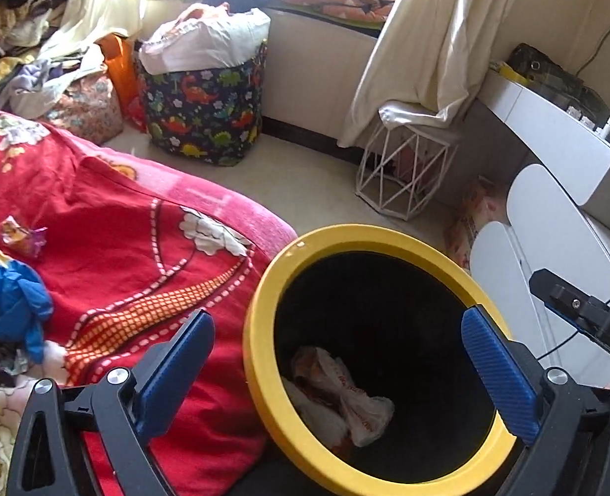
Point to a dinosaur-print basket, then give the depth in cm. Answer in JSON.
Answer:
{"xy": [205, 112], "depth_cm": 100.8}

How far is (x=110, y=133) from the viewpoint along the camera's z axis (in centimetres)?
116.8

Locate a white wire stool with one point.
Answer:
(404, 172)

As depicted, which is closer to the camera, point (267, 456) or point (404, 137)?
point (267, 456)

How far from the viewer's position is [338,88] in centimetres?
125.8

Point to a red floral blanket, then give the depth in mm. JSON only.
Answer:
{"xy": [136, 221], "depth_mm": 262}

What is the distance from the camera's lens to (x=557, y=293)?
13.7cm

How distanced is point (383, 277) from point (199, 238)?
20.3cm

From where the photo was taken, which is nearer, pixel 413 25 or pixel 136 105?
pixel 413 25

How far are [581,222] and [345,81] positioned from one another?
1150 mm

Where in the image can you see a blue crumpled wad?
[12, 300]

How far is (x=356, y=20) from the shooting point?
40.38 inches

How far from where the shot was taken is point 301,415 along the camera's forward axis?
36.2 centimetres

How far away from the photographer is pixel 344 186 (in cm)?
135.4

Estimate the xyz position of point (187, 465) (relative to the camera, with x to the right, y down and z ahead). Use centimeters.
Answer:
(-8.4, 14.8, 15.7)

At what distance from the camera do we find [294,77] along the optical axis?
1259 millimetres

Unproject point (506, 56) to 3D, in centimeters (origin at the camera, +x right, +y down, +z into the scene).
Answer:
(87.2, -83.8, 92.5)

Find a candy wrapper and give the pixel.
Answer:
(19,237)

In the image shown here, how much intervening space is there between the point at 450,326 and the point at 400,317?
6.7 cm

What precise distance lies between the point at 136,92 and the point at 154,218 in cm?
150.3

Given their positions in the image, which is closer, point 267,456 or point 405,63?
point 267,456

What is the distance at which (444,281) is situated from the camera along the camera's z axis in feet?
1.054
